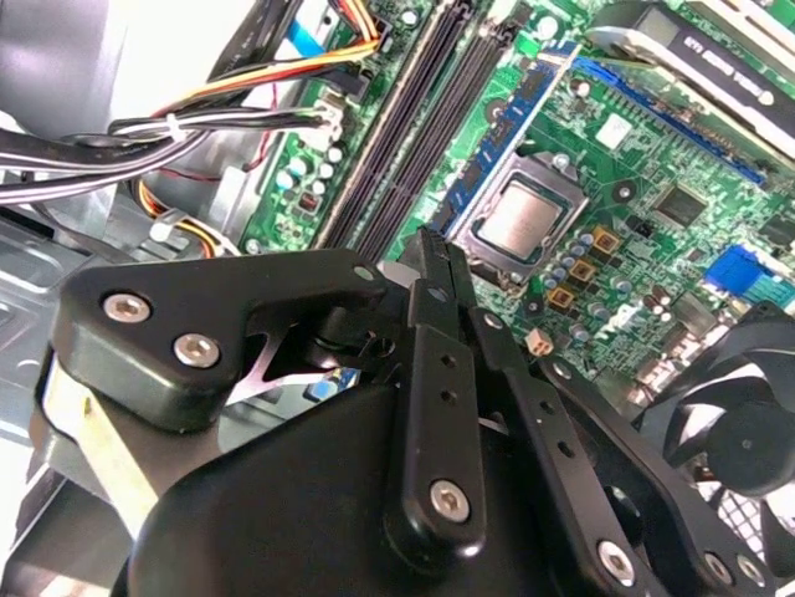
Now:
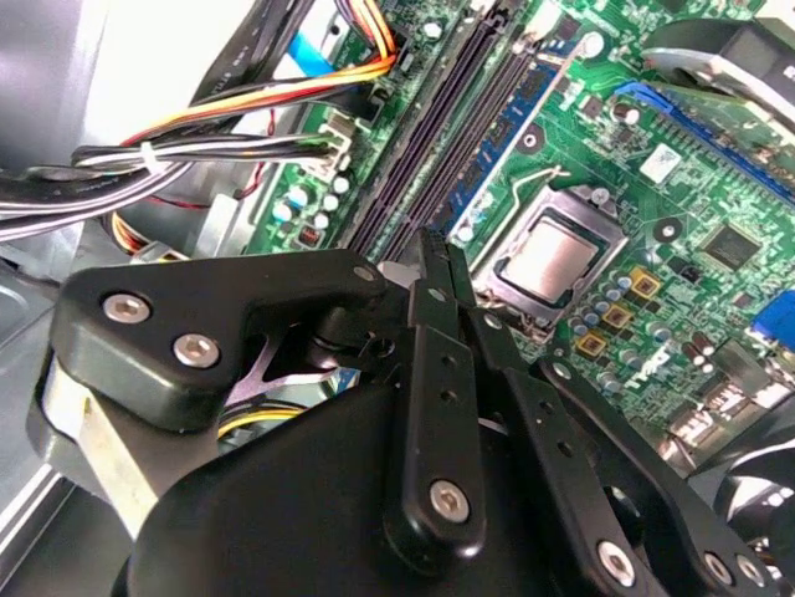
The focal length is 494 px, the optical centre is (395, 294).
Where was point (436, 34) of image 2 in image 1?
[413, 21]
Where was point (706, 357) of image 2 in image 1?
[664, 307]
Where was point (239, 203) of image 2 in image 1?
[246, 175]
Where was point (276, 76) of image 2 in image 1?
[277, 57]
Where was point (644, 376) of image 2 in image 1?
[611, 327]
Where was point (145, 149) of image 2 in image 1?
[170, 120]
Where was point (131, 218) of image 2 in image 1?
[153, 187]
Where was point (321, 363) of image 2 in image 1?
on the gripper
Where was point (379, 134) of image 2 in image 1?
[367, 111]
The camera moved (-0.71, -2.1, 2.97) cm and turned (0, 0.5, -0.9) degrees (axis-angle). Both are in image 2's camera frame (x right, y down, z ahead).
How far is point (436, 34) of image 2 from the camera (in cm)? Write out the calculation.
Match in image 1: (413, 21)
Lens distortion: small
Corrected for the turn = (413, 21) rotated by (0, -0.5, 0.9) degrees = (413, 21)
Disparity in x = 413 - 436 = -23 px
Pixels from centre = 413 - 395 = 18 px
Depth = (focal length · move right - pixels from centre · move ahead) / disparity = (494 · (-0.71) - 18 · 2.97) / (-23) = (-350.74 - 53.46) / (-23) = -404.2 / (-23) = 17.6 cm
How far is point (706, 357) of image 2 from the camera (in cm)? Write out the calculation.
Match in image 1: (664, 307)
Lens distortion: small
Corrected for the turn = (664, 307) rotated by (0, -0.5, 0.9) degrees = (658, 311)
Disparity in x = 658 - 706 = -48 px
Pixels from centre = 658 - 395 = 263 px
Depth = (focal length · move right - pixels from centre · move ahead) / disparity = (494 · (-0.71) - 263 · 2.97) / (-48) = (-350.74 - 781.11) / (-48) = -1131.85 / (-48) = 23.6 cm
